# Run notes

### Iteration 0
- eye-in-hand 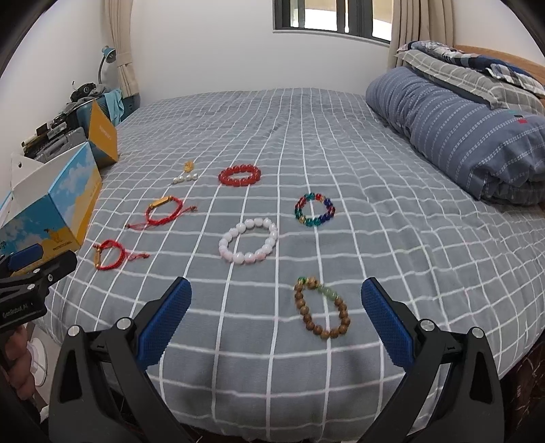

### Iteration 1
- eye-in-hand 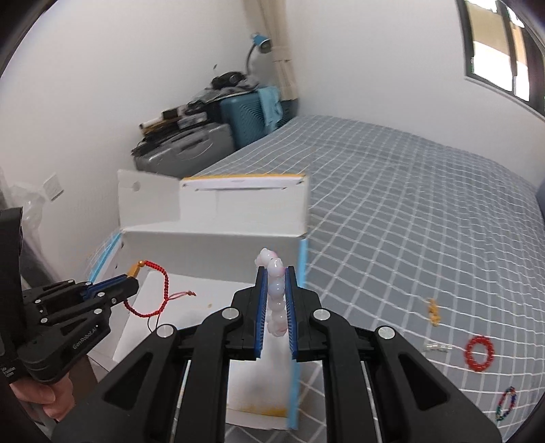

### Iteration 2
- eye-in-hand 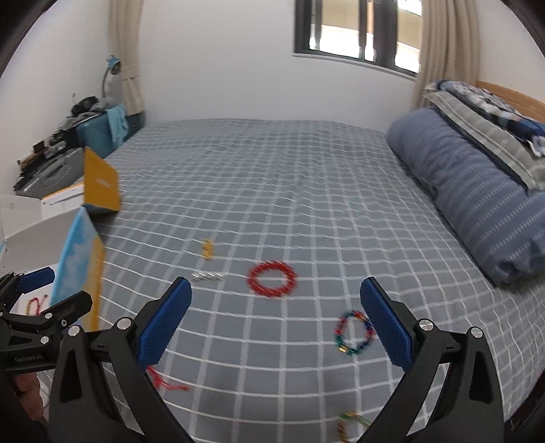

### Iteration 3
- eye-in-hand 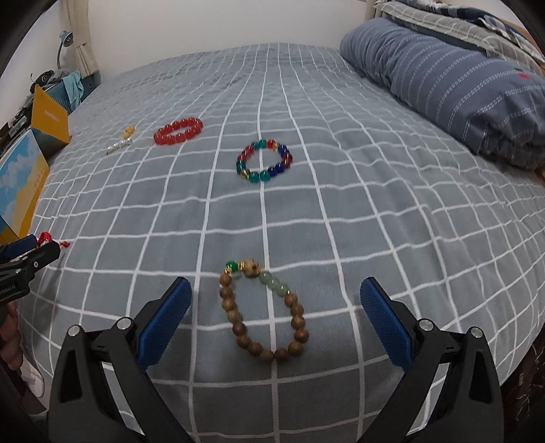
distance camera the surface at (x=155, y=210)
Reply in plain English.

Approximately 0.169 m.

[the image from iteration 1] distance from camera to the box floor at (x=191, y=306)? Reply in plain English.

It's 0.327 m away.

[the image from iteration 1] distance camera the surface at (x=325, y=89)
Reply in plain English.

Around 1.019 m.

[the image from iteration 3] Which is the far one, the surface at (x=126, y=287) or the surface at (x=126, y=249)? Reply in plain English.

The surface at (x=126, y=249), it's more distant.

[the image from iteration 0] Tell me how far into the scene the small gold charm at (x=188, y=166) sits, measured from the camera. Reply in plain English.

I'd estimate 0.409 m.

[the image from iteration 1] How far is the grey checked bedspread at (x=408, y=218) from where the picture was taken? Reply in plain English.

Roughly 0.480 m.

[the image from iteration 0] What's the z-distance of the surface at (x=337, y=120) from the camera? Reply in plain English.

That's 0.751 m.

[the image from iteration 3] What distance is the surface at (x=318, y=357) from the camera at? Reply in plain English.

It's about 0.098 m away.

